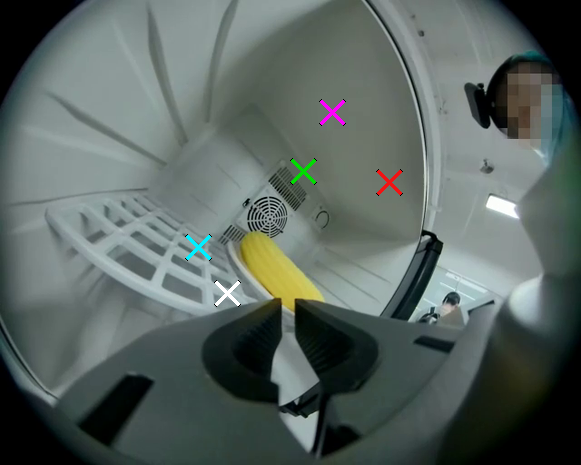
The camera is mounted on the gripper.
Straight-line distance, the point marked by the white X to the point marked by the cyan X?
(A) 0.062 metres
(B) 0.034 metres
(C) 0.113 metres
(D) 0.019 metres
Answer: (A) 0.062 metres
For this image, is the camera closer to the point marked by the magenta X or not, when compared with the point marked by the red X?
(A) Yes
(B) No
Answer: (A) Yes
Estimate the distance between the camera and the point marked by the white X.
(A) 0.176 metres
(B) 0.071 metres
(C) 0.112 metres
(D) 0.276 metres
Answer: (C) 0.112 metres
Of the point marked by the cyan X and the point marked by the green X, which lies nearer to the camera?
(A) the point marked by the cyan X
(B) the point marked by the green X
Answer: (A) the point marked by the cyan X
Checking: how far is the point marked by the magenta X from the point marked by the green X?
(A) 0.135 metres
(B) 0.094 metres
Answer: (A) 0.135 metres
